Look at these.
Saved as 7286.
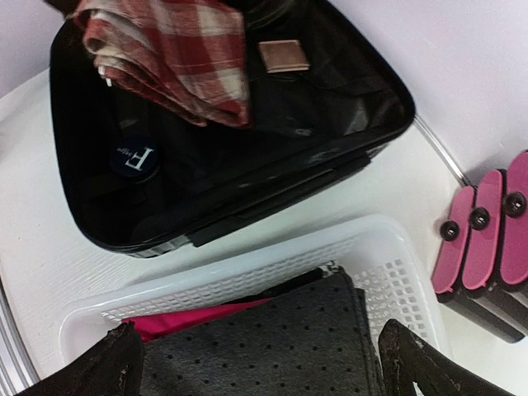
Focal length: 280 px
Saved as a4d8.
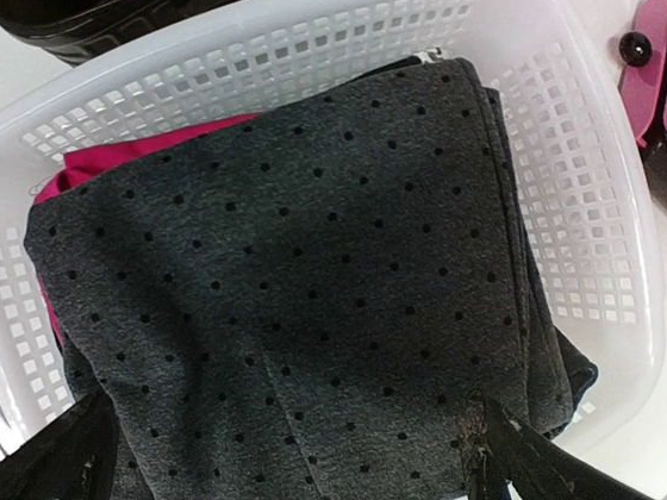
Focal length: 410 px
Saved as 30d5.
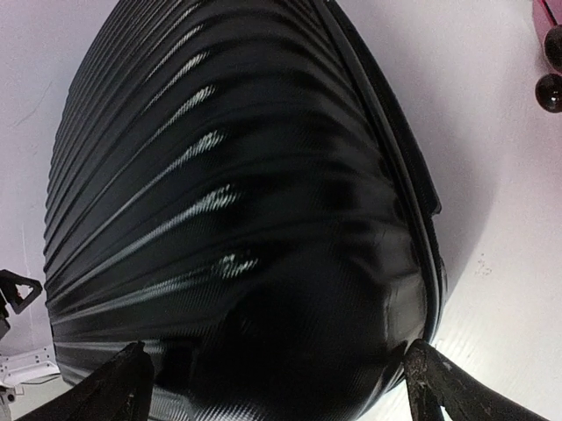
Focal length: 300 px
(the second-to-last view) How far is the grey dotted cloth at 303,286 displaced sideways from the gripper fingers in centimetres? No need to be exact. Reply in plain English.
Probably 1cm to the right.

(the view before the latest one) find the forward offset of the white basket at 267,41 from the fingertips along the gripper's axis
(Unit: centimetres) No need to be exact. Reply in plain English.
13cm forward.

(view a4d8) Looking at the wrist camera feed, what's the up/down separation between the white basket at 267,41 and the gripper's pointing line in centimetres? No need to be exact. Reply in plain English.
Estimate: 8cm up.

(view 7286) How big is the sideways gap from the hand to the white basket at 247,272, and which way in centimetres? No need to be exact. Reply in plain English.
That's 1cm to the left.

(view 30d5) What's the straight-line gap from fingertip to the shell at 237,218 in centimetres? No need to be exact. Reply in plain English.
Around 5cm, I'd say.

